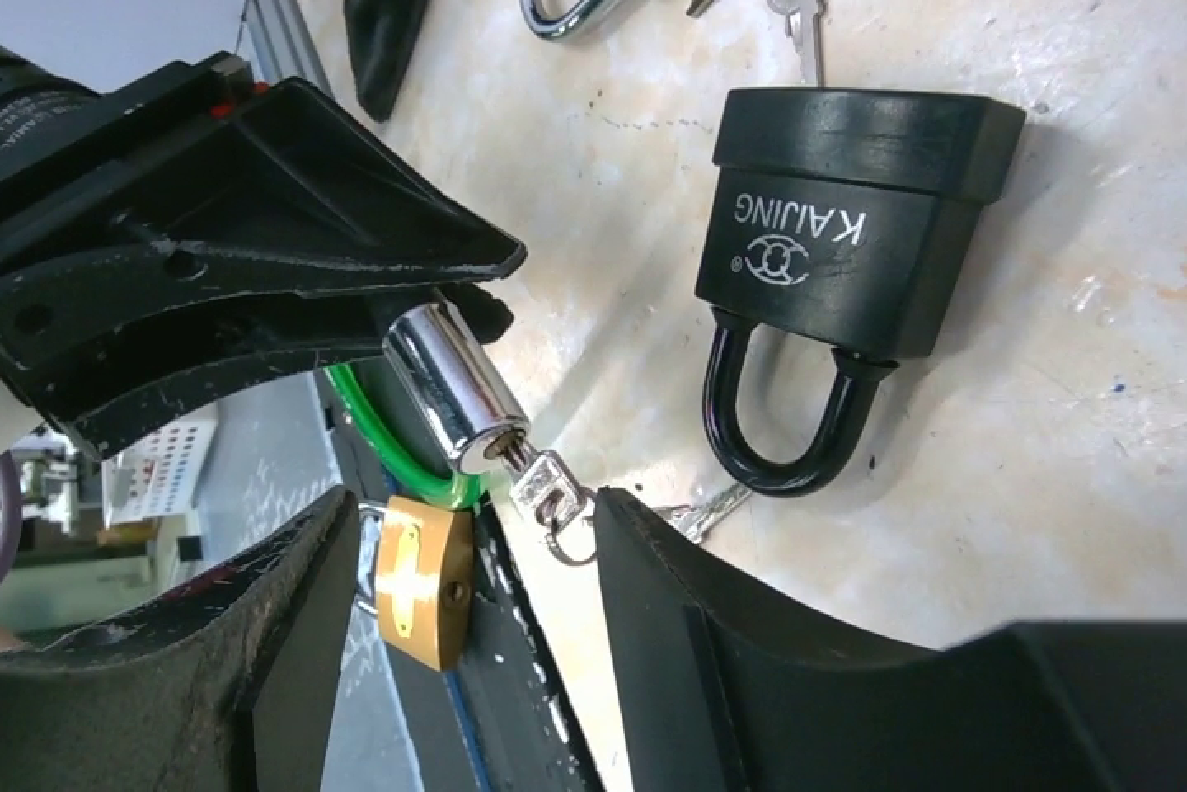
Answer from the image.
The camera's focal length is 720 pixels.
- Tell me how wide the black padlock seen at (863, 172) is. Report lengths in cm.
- Around 5.1 cm
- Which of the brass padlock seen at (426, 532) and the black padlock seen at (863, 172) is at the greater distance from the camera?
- The brass padlock
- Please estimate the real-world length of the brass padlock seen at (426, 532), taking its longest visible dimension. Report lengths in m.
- Around 0.065 m
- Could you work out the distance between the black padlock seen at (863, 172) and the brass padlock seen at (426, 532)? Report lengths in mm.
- Around 218 mm
